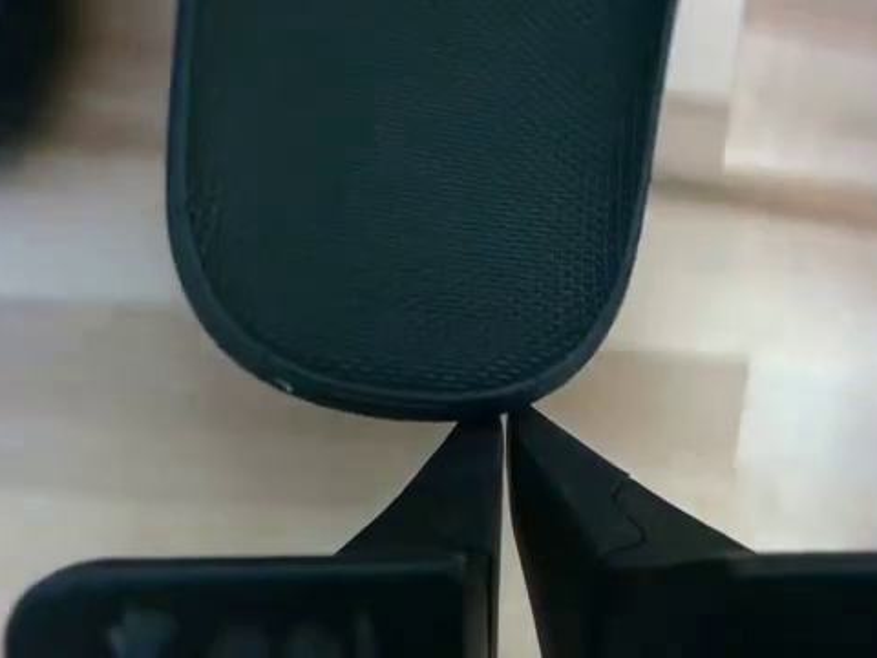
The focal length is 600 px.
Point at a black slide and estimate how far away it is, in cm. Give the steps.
Location: (412, 136)
Opposite edges: (169, 210), (642, 210)
Span in the image = 642 - 169 = 473 px
Actual span ≈ 8.4 cm
Depth = focal length · actual span / span in the image = 600 · 8.4 / 473 = 10.7 cm
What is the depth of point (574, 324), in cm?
10.6
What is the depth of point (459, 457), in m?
0.081
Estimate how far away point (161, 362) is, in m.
0.128
